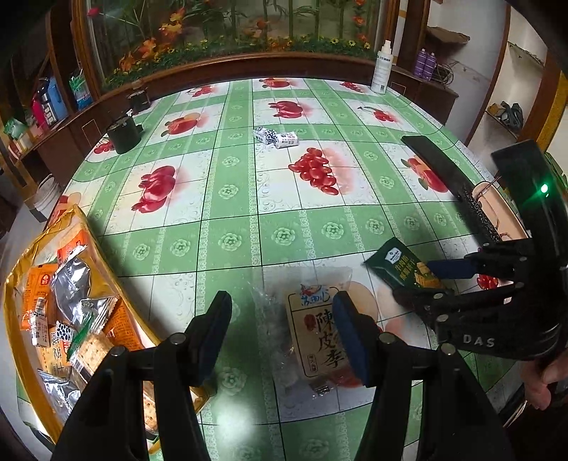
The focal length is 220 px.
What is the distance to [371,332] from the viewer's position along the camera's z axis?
81mm

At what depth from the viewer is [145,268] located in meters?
0.188

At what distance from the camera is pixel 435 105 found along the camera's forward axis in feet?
3.348

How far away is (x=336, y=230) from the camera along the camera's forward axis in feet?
0.705

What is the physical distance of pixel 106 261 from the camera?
15.9 cm

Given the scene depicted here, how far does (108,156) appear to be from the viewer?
1.022 ft

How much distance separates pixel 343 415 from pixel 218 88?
0.665 m

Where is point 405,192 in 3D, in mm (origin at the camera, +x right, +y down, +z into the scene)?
(163, -61, 251)

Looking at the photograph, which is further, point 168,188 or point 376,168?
point 376,168

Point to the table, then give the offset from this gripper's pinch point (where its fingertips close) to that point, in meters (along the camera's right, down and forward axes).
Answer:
(248, 219), offset (-0.035, -0.054, 0.091)

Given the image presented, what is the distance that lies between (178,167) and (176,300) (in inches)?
7.51

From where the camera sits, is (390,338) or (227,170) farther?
(227,170)

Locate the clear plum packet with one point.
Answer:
(316, 333)

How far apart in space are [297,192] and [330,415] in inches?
8.79

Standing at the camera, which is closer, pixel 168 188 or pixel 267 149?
pixel 168 188

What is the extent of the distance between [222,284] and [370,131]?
13.80 inches

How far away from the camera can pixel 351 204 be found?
0.769ft

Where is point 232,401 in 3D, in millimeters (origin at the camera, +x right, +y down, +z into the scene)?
(-38, 124, 128)

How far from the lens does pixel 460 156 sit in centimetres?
30.3
